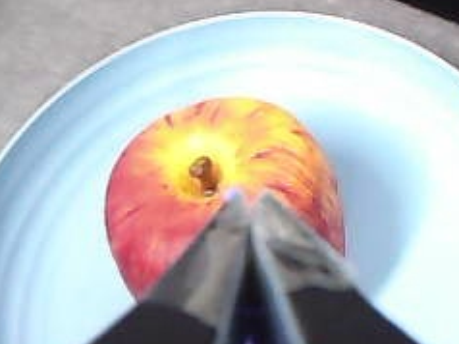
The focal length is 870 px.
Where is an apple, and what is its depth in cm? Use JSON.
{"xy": [216, 147], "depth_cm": 25.1}
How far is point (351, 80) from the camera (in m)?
0.321
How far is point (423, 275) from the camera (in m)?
0.284
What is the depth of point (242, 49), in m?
0.330
